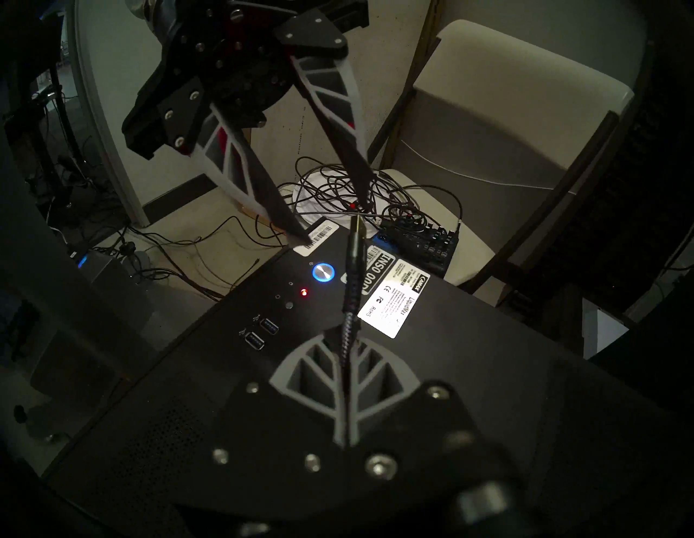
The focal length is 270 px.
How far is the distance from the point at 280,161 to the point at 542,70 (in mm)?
915

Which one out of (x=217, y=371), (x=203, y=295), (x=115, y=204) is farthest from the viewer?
(x=115, y=204)

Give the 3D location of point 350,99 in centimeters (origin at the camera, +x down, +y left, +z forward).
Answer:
(-7.1, -0.3, 11.0)

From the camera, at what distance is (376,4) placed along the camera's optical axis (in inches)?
24.62

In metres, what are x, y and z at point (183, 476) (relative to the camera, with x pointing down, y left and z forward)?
(0.112, 0.084, 0.114)

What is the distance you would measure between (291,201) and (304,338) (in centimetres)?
49.4

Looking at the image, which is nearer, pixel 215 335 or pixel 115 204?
pixel 215 335

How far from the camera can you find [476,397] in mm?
157

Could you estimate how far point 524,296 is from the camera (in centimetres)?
92.7

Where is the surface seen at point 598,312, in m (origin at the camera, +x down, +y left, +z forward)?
(0.140, -0.717, 0.618)

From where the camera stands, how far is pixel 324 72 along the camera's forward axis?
0.11m

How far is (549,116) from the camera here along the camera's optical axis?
43.5 centimetres

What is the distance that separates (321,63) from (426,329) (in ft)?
0.57

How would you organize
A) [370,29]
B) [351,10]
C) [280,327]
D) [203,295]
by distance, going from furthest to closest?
[203,295] → [370,29] → [280,327] → [351,10]

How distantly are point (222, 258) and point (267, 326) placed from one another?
1.00m

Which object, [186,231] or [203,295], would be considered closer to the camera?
[203,295]

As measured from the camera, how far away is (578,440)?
5.34 inches

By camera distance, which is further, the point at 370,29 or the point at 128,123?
the point at 370,29

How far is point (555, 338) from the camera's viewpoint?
2.086 feet

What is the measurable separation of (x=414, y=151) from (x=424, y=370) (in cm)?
95.5

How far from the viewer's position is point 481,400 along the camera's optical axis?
0.15m

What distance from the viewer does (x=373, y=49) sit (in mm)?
696

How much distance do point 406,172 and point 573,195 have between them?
577 mm
